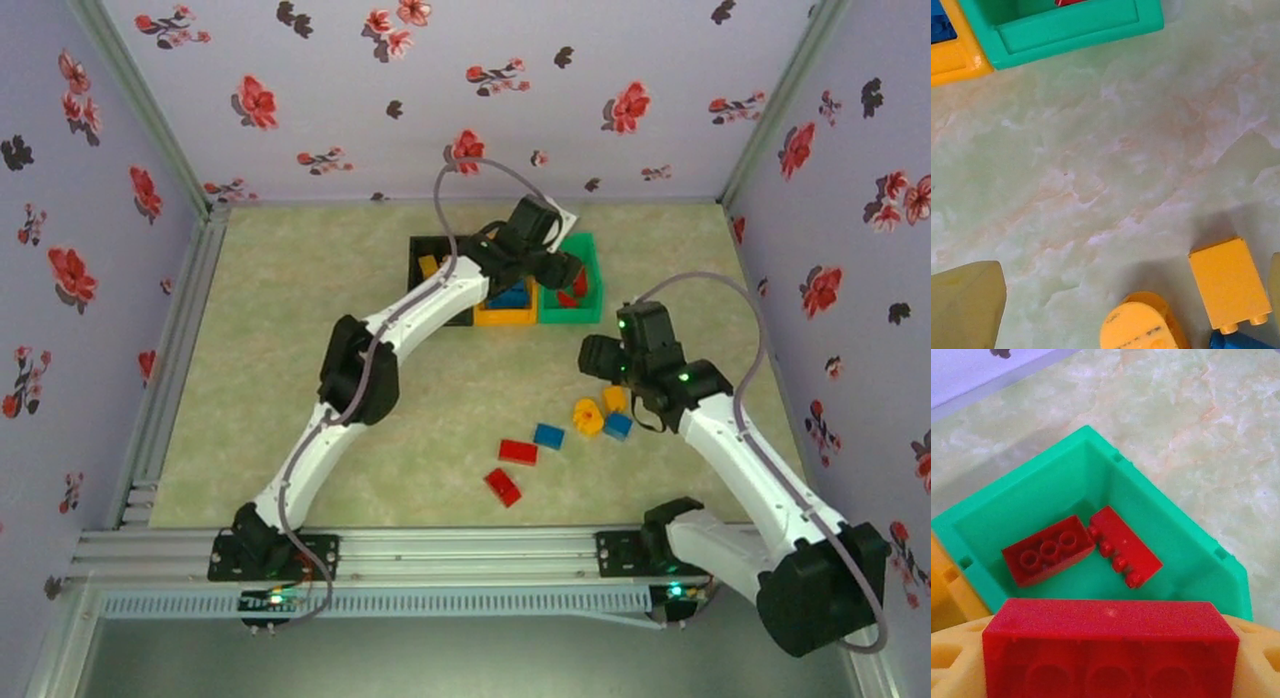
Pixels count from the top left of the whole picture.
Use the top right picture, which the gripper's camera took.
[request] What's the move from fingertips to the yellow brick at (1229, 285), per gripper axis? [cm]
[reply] right by 5, then down by 8, then forward by 7
